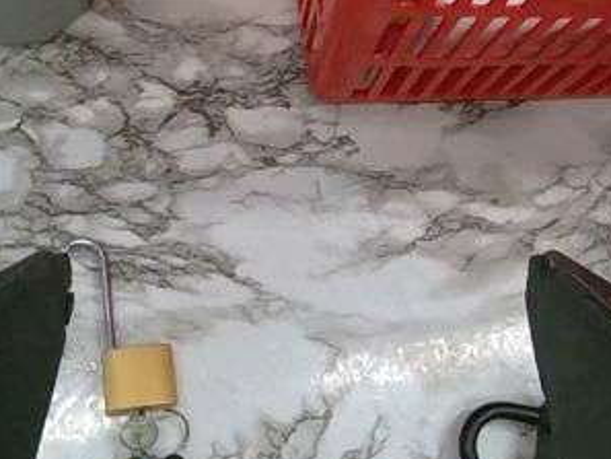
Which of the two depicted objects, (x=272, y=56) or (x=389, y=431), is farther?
(x=272, y=56)

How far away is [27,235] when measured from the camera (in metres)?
0.367

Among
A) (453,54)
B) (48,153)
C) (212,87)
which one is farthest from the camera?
(212,87)

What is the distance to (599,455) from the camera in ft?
0.368

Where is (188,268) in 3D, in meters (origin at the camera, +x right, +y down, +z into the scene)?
(-0.054, 0.018, 0.378)

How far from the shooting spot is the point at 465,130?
16.94 inches

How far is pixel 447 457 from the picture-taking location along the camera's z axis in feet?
1.232

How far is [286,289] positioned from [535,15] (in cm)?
16.7

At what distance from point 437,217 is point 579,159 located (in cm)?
9.4

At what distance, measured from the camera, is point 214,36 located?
1.365ft

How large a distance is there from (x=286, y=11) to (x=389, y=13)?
135 millimetres

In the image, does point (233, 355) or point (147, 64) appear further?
point (147, 64)

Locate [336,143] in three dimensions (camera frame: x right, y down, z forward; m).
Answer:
(0.016, -0.045, 0.412)

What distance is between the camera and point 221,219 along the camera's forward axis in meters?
0.388

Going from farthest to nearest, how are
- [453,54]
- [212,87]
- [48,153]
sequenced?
[212,87], [48,153], [453,54]

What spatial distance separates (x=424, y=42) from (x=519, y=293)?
0.142 m

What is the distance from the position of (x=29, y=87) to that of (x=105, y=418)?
0.526 feet

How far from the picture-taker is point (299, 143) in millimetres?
408

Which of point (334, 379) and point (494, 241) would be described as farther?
point (494, 241)

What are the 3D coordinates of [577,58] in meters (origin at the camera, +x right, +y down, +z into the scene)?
(0.129, -0.081, 0.375)

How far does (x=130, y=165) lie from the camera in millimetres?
386

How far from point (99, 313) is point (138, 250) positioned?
0.034 m

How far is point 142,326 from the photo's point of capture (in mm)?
366
